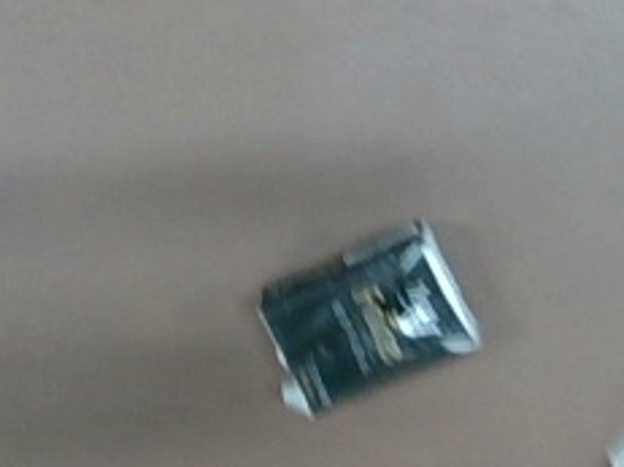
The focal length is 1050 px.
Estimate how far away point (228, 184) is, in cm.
42.7
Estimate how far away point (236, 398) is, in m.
0.44
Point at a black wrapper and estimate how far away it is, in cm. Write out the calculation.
Position in the image: (368, 322)
Endpoints: (277, 354), (454, 281)
Apparent size = √((454 − 277)² + (354 − 281)²) = 191 px
Actual size ≈ 7.6 cm
Distance = focal length × actual size / apparent size = 1050 × 7.6 / 191 = 41.8 cm
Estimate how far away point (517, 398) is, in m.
0.43
